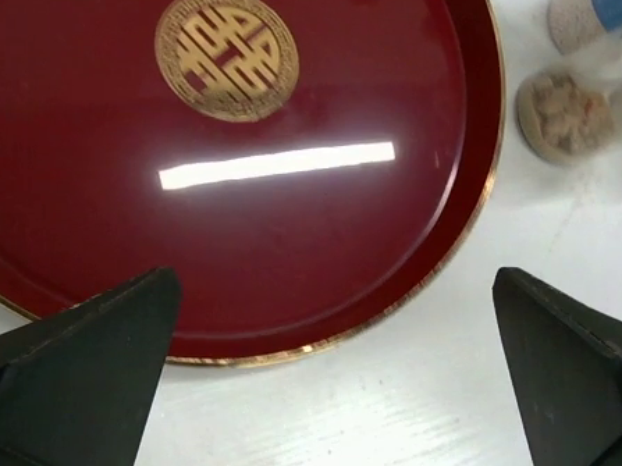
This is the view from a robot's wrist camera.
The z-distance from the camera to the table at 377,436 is 276 mm.
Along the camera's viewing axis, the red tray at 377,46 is 302 mm out.
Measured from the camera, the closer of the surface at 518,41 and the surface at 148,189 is the surface at 148,189.
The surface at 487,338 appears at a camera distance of 303 mm.
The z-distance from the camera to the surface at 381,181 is 291 mm.
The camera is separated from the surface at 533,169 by 329 mm.
